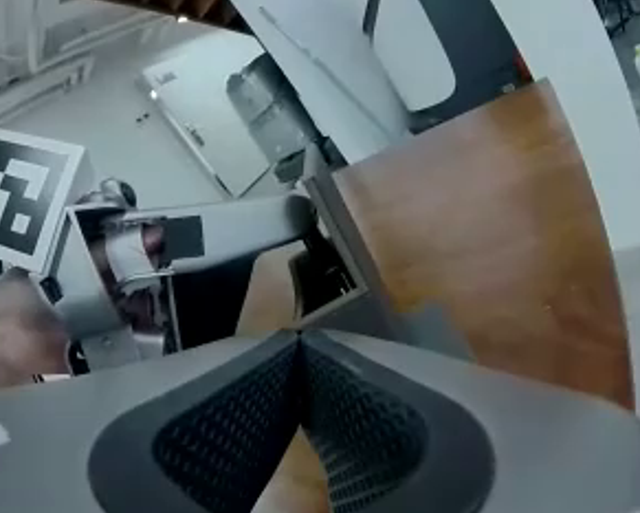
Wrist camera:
point (64, 122) depth value - 268.9 centimetres
excess range of point (537, 53) relative to point (460, 161) - 22.0 centimetres
point (276, 313) depth - 41.5 centimetres
point (207, 93) depth from viewpoint - 368.8 centimetres
point (207, 93) distance from point (460, 161) - 412.0 centimetres
distance from camera to point (465, 168) - 38.5 centimetres
viewer distance to point (93, 62) - 254.5 centimetres
distance from point (465, 168) to point (276, 313) - 29.2 centimetres
